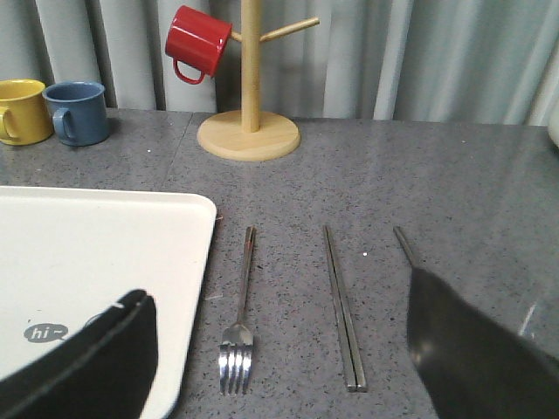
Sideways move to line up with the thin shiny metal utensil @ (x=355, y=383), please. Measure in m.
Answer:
Right: 0.052 m
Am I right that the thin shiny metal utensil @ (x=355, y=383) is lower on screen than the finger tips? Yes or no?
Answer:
Yes
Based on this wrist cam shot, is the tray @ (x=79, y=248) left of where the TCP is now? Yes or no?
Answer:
Yes
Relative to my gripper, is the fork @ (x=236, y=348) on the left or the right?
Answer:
Left
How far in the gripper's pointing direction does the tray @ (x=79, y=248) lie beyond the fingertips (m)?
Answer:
0.271 m
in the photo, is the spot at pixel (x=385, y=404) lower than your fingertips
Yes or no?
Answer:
Yes
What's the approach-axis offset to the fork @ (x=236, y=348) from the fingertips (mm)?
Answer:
169 mm
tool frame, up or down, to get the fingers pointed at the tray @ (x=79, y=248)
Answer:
Down
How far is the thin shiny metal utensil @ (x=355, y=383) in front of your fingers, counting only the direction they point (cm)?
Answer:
14.5 cm
